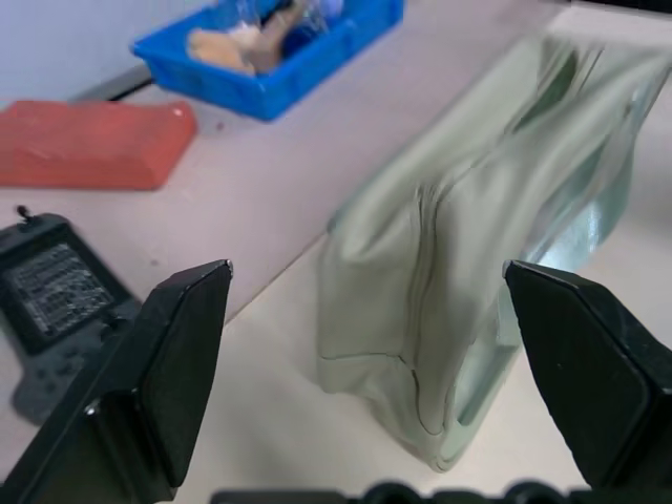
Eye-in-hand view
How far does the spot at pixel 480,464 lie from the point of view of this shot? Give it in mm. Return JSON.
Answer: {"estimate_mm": 228}
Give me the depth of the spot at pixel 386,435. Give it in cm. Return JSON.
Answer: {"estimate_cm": 24.9}
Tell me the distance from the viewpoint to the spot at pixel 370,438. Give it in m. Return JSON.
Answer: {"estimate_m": 0.249}
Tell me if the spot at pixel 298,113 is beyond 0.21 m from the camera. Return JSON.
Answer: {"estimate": true}
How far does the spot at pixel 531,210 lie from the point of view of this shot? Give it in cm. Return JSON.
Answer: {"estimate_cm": 14.4}
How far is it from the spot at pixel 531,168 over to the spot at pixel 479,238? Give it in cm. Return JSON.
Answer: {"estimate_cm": 3.4}
